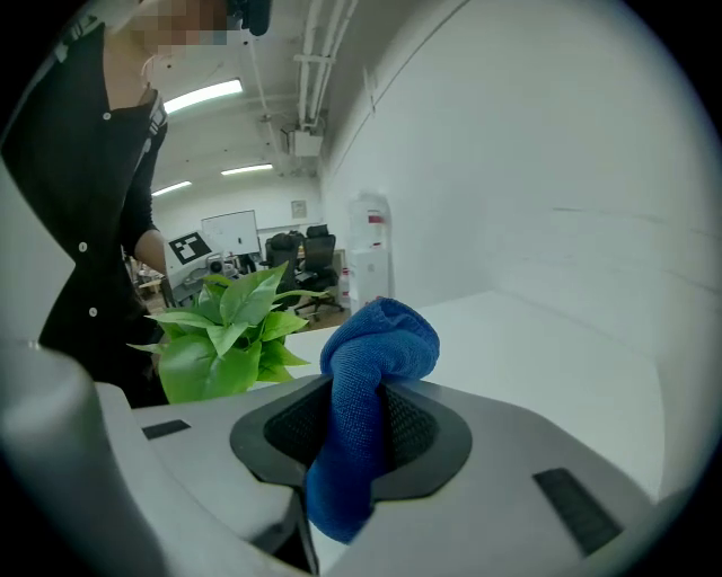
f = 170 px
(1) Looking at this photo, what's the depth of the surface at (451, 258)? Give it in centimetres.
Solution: 76.1 centimetres
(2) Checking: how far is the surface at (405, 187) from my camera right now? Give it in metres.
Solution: 0.994 metres
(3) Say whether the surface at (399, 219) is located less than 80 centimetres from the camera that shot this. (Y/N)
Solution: N
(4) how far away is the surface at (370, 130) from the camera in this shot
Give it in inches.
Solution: 48.4 inches
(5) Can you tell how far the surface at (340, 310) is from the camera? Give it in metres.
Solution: 2.323 metres
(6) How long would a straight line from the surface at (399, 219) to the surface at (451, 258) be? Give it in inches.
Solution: 21.0 inches
